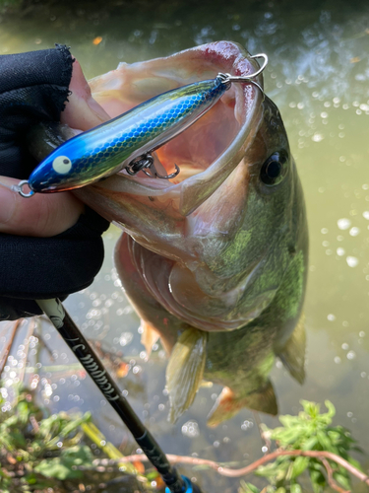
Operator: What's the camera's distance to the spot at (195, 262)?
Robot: around 261 mm
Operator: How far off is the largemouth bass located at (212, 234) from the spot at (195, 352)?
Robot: around 95 mm
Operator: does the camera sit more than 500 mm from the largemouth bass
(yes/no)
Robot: no
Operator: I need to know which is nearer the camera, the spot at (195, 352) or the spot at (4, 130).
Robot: the spot at (4, 130)
